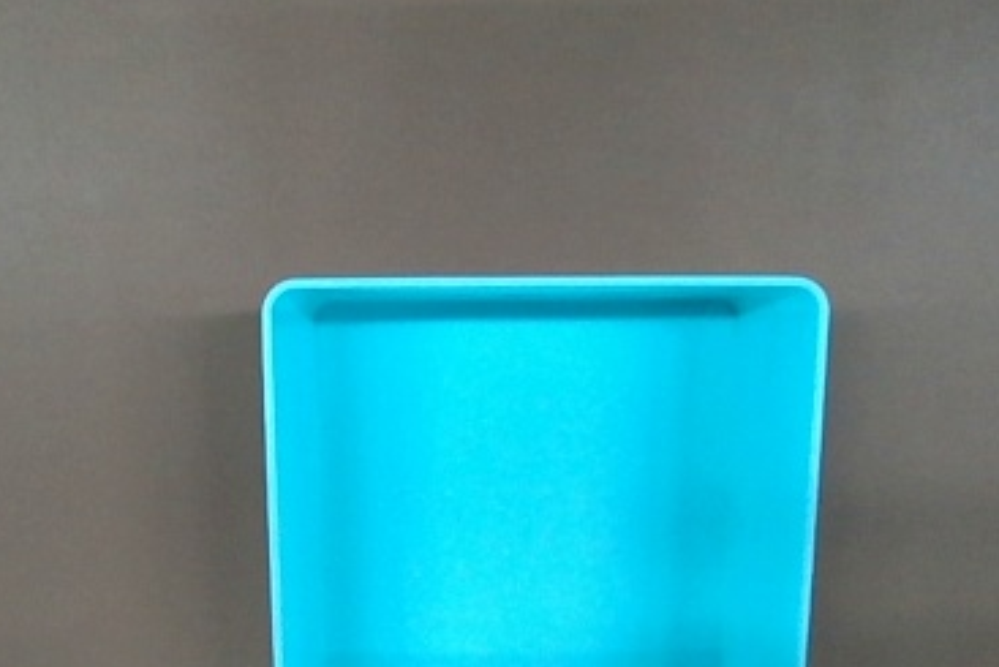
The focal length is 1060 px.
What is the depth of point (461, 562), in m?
0.566
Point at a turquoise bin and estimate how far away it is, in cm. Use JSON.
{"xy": [543, 485], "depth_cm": 55.8}
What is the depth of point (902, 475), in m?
0.555
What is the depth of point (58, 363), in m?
0.560
